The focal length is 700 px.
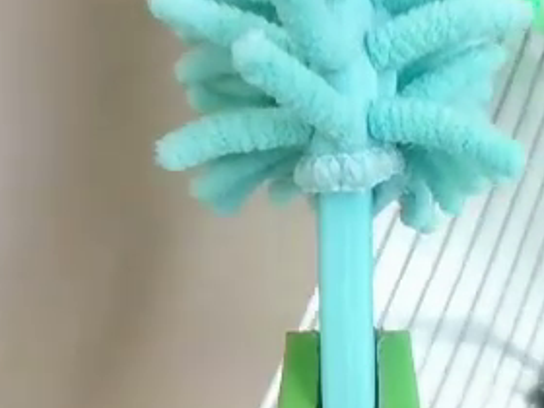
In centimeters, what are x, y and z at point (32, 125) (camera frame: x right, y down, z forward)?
(-12.8, -4.1, 35.9)

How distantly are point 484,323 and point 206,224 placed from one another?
1.195 ft

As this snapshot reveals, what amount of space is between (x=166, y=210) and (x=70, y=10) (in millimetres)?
123

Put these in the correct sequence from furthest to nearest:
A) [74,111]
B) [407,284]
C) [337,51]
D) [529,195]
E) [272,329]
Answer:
1. [529,195]
2. [407,284]
3. [272,329]
4. [74,111]
5. [337,51]

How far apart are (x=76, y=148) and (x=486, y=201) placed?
42.9 cm

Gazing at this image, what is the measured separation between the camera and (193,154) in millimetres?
123

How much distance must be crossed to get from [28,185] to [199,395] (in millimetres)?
149

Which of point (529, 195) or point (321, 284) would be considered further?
point (529, 195)

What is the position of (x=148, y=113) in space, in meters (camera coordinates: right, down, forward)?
(-0.069, -0.050, 0.386)

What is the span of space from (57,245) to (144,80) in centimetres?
10.3

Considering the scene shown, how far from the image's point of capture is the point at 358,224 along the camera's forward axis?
0.123m

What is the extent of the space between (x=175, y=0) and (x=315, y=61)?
0.027m

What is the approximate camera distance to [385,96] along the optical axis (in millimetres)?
120

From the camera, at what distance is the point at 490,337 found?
0.652 metres

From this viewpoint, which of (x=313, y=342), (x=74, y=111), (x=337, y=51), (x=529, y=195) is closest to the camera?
(x=337, y=51)

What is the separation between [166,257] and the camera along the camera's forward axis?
0.386 m

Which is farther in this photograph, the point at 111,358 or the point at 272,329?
the point at 272,329

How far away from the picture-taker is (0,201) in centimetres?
35.1

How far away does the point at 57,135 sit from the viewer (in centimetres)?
36.5

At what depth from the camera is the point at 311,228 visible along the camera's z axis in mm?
423

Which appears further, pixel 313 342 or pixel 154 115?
pixel 154 115

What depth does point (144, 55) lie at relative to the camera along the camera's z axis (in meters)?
0.386

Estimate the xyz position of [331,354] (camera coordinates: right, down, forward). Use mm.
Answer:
(10, 26, 122)
